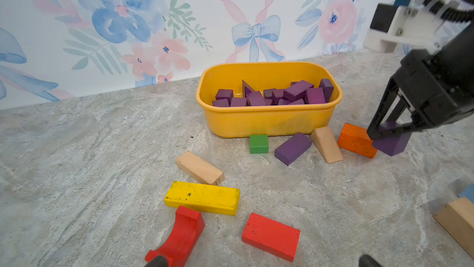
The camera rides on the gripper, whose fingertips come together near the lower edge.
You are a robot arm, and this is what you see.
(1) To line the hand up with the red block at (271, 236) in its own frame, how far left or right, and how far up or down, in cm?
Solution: 0.8 cm right, then 8.9 cm down
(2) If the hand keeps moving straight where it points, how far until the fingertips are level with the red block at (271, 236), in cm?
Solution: 9.1 cm
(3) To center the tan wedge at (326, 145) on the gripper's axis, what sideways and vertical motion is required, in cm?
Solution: 10.0 cm right, then 4.9 cm down
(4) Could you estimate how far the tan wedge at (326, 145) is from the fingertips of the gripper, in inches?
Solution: 9.8 in
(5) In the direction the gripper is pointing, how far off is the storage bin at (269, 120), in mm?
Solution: 240 mm
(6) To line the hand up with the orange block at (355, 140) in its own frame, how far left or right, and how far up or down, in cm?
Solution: 14.5 cm right, then 4.1 cm down
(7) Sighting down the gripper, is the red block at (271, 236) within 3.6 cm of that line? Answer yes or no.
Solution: No
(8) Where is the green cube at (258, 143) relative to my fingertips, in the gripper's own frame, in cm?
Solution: 0.9 cm left, then 4.8 cm down, then 22.6 cm forward
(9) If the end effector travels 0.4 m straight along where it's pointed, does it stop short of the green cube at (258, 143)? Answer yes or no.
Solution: No
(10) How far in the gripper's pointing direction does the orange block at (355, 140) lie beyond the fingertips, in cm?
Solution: 22.3 cm
